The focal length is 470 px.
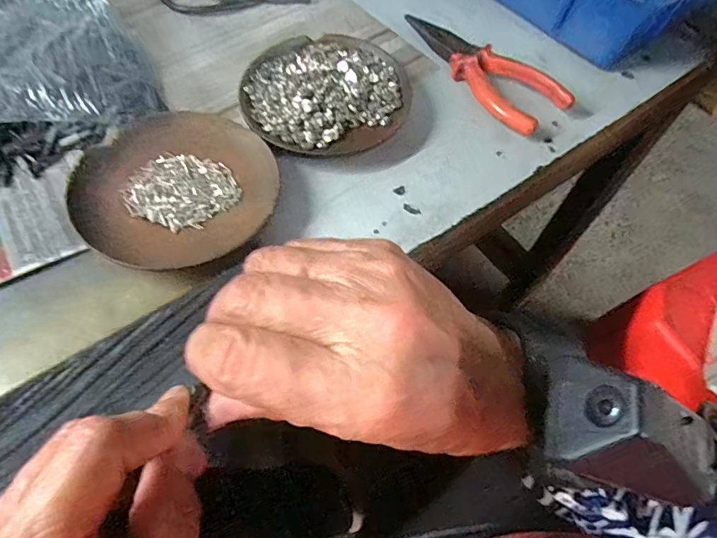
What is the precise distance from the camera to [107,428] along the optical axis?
136 millimetres

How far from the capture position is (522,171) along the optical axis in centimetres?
31.0

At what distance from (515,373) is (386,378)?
0.07m

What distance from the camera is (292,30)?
0.38 m

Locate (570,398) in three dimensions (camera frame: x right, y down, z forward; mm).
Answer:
(64, 39, 142)

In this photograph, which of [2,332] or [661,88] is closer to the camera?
[2,332]

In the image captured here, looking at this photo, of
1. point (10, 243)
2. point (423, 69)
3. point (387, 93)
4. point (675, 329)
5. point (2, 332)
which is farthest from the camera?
point (675, 329)

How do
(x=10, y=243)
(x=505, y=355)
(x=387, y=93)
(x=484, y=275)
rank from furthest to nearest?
(x=484, y=275), (x=387, y=93), (x=10, y=243), (x=505, y=355)

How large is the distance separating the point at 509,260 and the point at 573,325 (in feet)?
1.05

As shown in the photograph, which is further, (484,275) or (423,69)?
(484,275)

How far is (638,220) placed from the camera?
1.13 m

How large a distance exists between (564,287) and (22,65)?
3.270 ft

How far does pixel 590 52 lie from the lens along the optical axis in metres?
0.37

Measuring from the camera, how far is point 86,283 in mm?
259

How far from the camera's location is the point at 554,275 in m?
1.04

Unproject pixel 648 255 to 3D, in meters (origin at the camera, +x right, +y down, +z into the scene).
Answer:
(0.662, -0.031, 1.079)

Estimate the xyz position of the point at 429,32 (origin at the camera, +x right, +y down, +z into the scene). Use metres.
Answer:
(0.055, -0.182, 0.366)

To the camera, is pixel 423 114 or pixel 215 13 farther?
pixel 215 13

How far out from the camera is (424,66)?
361 mm

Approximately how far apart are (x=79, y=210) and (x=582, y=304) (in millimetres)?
993

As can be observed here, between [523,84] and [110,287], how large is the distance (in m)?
0.30

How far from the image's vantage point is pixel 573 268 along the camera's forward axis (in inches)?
40.98

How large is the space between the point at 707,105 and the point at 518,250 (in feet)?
3.10
